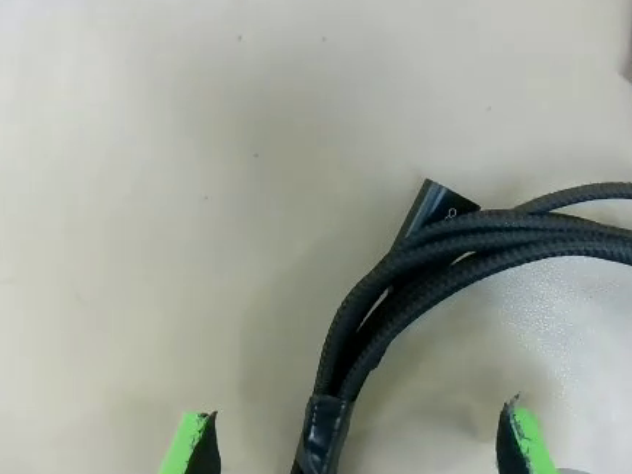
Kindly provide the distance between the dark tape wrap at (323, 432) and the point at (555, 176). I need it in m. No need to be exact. 0.10 metres or so.
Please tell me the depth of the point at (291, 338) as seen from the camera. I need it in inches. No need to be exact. It's 6 inches away.
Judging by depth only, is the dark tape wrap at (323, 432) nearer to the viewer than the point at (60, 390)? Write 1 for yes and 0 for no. 1
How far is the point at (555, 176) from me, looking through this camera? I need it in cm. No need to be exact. Its depth is about 14 centimetres.
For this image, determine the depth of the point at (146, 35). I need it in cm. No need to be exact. It's roughly 16 centimetres from the lens.
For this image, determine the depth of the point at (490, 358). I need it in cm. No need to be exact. Close to 15 centimetres.
